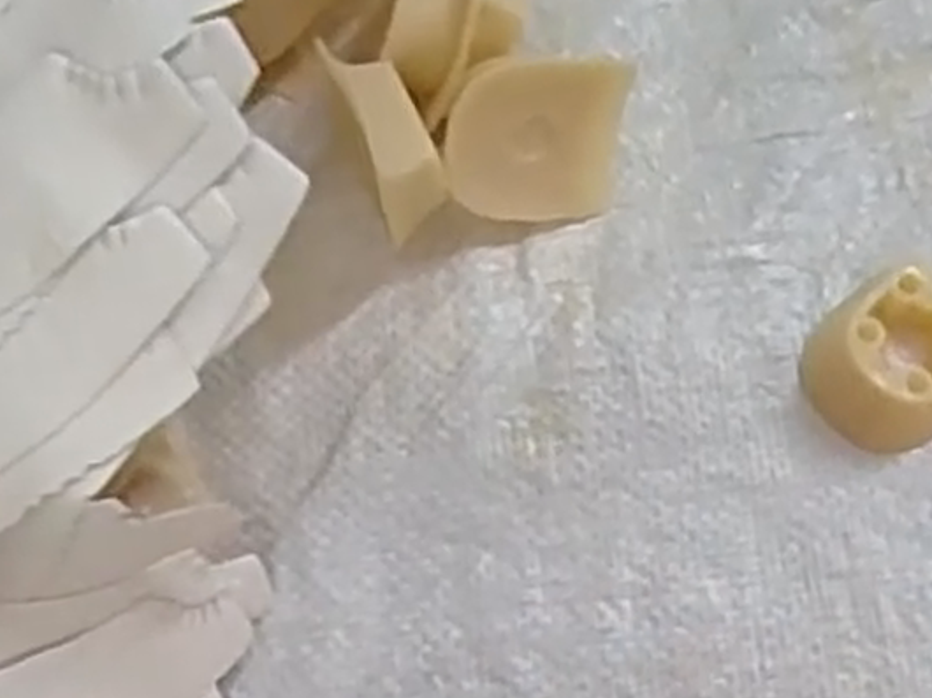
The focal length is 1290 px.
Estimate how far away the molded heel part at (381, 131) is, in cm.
30.7
